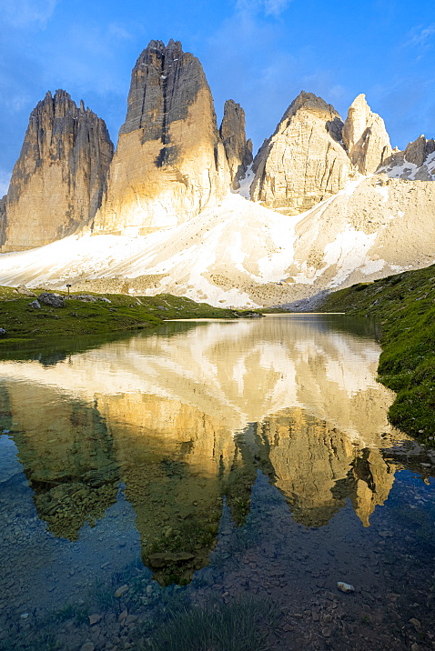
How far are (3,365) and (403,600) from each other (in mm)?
33691

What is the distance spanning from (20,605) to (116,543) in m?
2.16

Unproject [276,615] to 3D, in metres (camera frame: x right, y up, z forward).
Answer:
(0.92, -4.76, 6.07)

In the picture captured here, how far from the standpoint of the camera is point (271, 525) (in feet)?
27.9

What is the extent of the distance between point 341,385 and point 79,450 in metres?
15.6

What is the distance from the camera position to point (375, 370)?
26343 mm

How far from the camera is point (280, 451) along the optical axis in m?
12.8

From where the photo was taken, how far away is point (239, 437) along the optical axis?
14.1 metres

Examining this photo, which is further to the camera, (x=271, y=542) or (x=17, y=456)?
(x=17, y=456)

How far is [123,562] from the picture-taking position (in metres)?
7.37

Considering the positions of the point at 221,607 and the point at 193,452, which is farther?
the point at 193,452

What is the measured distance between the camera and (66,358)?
35140 millimetres

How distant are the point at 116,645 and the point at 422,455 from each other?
1025 centimetres

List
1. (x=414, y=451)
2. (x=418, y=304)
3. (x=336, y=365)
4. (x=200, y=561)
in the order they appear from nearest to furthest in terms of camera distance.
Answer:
(x=200, y=561)
(x=414, y=451)
(x=336, y=365)
(x=418, y=304)

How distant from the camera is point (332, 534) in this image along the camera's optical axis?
8.17 m

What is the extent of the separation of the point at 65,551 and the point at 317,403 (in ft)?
45.0

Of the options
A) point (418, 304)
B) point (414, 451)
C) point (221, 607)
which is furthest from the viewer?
point (418, 304)

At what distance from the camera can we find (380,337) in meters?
47.0

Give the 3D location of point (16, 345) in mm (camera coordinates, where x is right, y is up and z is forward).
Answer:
(-27255, -2901, 45913)

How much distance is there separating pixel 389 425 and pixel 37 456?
44.1 ft

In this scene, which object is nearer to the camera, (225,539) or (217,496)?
(225,539)

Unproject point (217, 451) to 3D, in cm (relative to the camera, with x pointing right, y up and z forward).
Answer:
(-5, -456, 1294)

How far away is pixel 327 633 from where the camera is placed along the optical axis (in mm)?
5742
